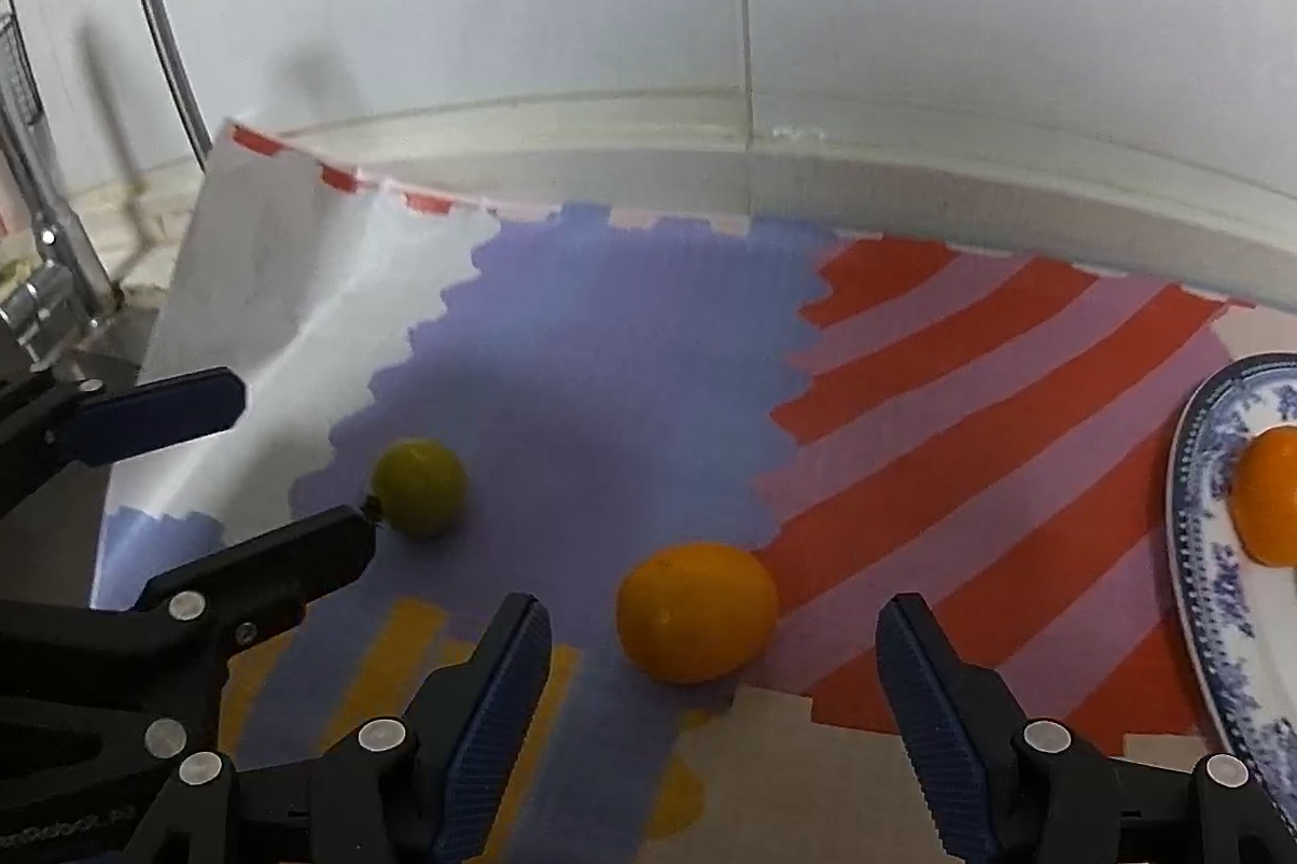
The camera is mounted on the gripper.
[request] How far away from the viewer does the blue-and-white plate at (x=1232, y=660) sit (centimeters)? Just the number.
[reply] 11.9
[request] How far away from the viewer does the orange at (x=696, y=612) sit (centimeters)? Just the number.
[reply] 13.2
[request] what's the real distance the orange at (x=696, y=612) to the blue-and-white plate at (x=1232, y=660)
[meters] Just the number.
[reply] 0.134
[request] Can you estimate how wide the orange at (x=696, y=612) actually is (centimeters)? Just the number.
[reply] 3.5
